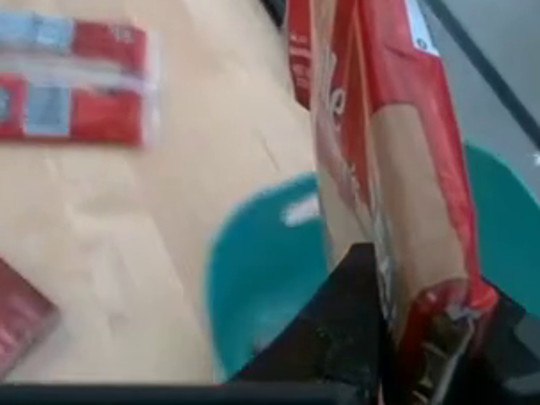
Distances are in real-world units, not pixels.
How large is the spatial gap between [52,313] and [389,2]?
29.6 cm

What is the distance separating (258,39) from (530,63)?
5.114 feet

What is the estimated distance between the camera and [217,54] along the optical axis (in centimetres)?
44.7

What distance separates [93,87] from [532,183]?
1.388 meters

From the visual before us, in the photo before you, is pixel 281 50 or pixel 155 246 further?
pixel 281 50

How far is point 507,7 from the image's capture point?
1840mm

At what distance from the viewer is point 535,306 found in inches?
12.27

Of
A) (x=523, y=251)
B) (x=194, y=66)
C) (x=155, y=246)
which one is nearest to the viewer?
(x=523, y=251)

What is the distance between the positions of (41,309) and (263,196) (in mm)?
148

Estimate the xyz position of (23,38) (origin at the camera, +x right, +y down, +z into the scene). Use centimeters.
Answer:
(-16.6, -11.3, 40.5)

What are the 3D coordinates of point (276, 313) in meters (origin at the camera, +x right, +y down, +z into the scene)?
(0.005, 0.067, 0.355)

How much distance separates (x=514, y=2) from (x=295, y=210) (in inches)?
75.16

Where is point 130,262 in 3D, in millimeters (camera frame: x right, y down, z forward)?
(-82, 35, 357)

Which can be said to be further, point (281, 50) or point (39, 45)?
point (281, 50)

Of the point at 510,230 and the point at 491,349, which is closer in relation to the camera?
the point at 491,349

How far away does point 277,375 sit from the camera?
0.061 m

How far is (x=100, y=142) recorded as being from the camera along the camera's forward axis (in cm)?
39.0

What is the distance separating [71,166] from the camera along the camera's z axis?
37.9 centimetres

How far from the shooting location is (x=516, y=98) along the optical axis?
5.392 ft

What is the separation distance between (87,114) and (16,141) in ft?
0.149

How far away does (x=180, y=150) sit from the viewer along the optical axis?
400 mm

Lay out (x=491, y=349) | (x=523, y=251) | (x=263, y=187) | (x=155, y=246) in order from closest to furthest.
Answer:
(x=491, y=349)
(x=523, y=251)
(x=155, y=246)
(x=263, y=187)

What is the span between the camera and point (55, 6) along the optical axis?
43.7 cm
